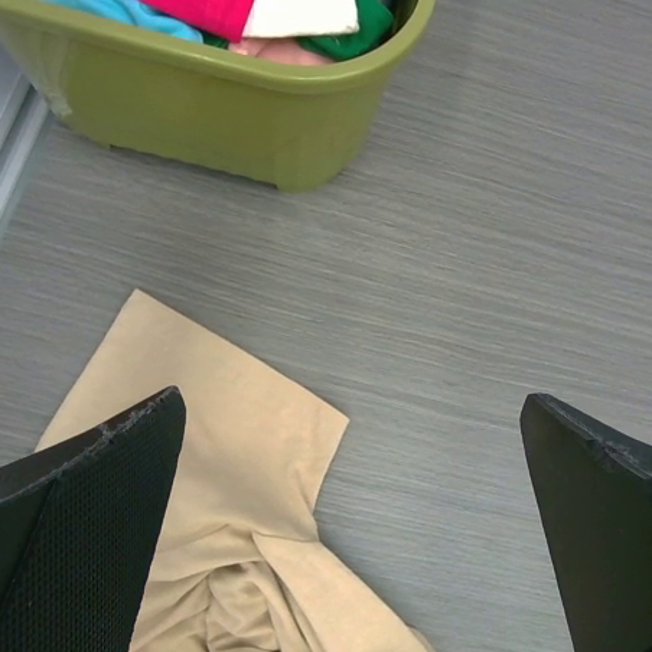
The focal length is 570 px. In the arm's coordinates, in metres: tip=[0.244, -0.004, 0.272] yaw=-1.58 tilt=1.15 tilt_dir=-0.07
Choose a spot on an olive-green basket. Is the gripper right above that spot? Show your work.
Olive-green basket: pixel (240, 108)
Going straight down, the gripper lands at: (309, 458)
Error right in the picture ≈ -0.050 m
Error up in the picture ≈ 0.184 m
Picture right, in the arm's axes = (cos(yaw), sin(yaw)) = (cos(-1.58), sin(-1.58)) = (-0.009, -1.000)
Picture up, in the arm's axes = (-sin(yaw), cos(yaw)) = (1.000, -0.009)
Move = error right × picture right + error up × picture up = -0.050 × (-0.009, -1.000) + 0.184 × (1.000, -0.009) = (0.184, 0.048) m
Goal = tip + move = (0.244, -0.004) + (0.184, 0.048) = (0.428, 0.044) m
Length of the move = √(0.184² + 0.048²) = 0.190 m
Lined up (within 0.02 m)? 0.190 ≥ 0.02, so no
